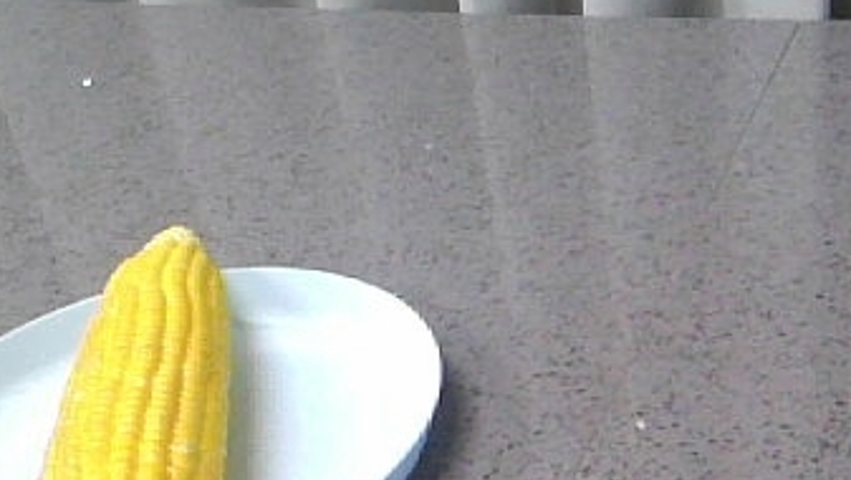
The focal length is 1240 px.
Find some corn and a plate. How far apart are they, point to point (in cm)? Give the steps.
Corn: at (132, 476), depth ~ 34.9 cm
Plate: at (334, 370), depth ~ 45.7 cm
Gap in the image plane ~ 4.3 cm
Depth gap = 45.7 - 34.9 = 10.8 cm
Total distance = sqrt(gap in the image plane**2 + depth gap**2) = sqrt(4.3**2 + 10.8**2) = 11.6 cm
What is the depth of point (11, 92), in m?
0.746
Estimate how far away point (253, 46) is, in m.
0.783
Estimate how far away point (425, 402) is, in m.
0.408
